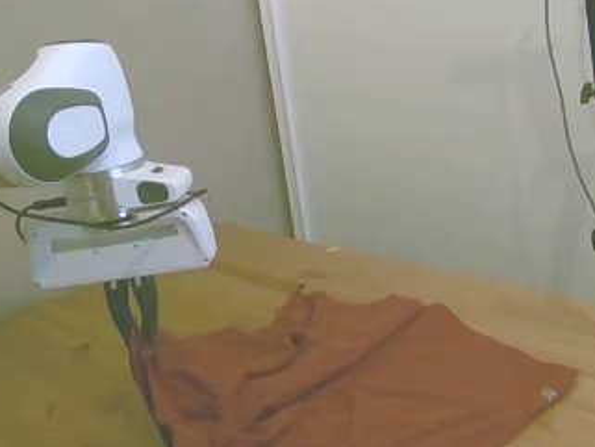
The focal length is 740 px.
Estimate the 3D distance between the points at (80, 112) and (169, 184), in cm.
12.0
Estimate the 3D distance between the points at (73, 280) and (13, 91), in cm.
23.2
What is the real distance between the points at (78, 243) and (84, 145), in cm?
14.9
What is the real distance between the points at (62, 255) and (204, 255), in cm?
15.3
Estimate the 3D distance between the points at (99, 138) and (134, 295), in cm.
19.5
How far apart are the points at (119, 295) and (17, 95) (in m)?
0.257
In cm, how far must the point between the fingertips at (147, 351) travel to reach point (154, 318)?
4.1
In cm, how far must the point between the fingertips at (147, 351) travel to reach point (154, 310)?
4.9
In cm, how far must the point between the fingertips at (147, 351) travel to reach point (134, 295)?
7.2
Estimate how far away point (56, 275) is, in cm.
78.5
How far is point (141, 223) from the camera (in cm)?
76.8
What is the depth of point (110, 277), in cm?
78.4
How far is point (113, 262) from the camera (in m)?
0.779
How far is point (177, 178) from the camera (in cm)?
76.0
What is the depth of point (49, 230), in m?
0.775
